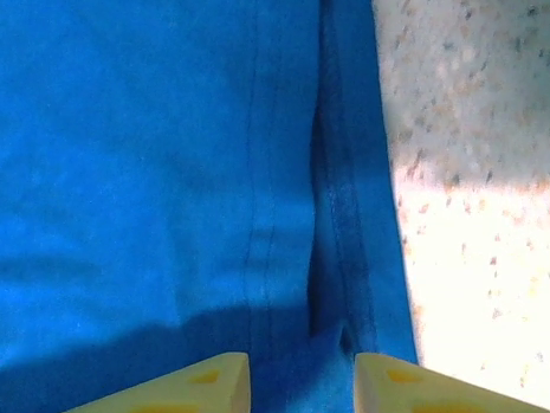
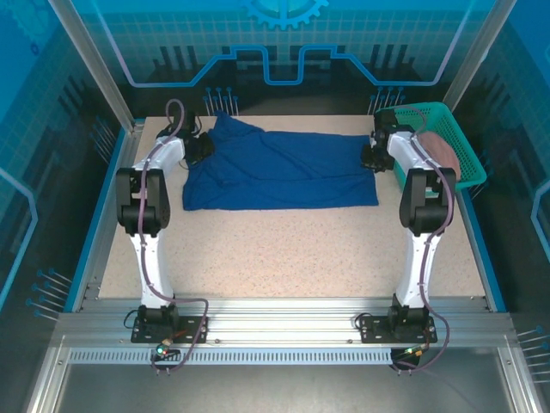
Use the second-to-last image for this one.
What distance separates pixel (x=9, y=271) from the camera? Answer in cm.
14.7
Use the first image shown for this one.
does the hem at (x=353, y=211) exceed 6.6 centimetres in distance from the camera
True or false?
true
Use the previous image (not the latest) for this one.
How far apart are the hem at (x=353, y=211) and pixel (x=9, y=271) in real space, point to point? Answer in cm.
10.8
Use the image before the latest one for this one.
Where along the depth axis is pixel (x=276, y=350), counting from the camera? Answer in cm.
13.7
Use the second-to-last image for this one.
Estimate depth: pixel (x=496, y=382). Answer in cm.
13.1
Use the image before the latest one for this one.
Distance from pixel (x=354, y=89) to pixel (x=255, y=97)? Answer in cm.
2.7
